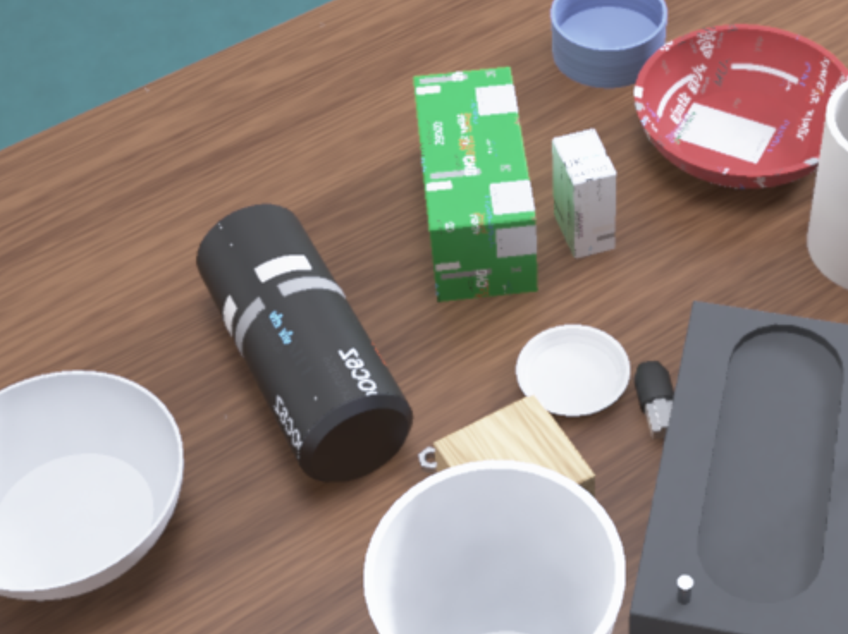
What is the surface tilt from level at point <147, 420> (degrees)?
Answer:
66
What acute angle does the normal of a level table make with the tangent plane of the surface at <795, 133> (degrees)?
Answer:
90
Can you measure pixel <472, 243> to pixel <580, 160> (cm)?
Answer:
7
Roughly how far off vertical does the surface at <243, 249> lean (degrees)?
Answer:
72
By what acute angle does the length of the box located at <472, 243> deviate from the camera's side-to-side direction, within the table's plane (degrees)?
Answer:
86
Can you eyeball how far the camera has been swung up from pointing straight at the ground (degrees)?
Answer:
40
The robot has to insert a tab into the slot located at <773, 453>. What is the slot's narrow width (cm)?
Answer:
5
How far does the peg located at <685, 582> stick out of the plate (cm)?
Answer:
1
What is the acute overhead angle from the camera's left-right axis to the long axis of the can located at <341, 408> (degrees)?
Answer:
64
